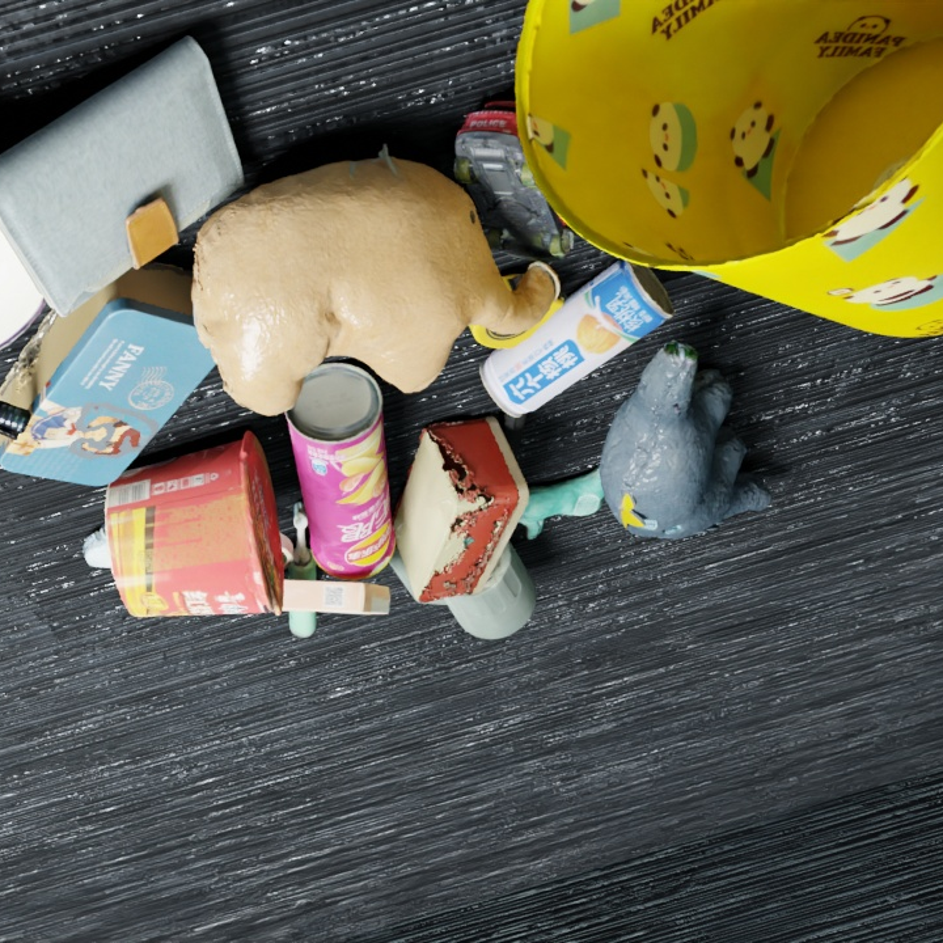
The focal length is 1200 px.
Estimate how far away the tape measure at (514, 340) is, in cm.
82.4
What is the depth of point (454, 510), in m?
0.952
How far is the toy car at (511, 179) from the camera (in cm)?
70.7
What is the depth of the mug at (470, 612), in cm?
112.6
